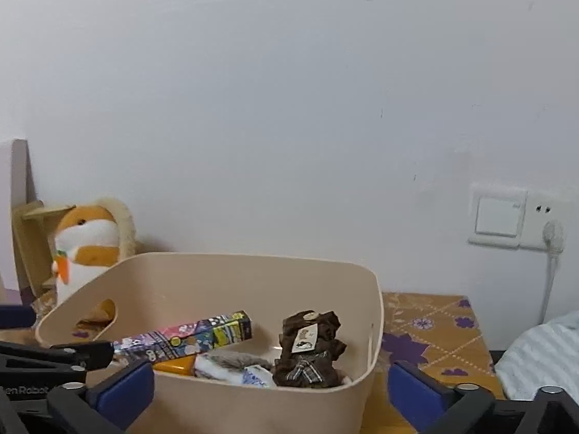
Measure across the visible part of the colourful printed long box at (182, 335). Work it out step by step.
Actual size ≈ 3.3 cm
Edge pixels: (180, 324), (187, 355)
Size in the image = sqrt((187 - 180)^2 + (355 - 324)^2) = 32 px
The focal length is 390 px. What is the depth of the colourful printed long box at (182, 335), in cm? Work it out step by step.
Depth = focal length * actual size / size in the image = 390 * 3.3 / 32 = 40.2 cm
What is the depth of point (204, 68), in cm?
50.3
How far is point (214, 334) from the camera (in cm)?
39.4
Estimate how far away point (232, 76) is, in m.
0.50
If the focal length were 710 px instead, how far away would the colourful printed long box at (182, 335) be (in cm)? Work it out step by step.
Depth = focal length * actual size / size in the image = 710 * 3.3 / 32 = 73.2 cm
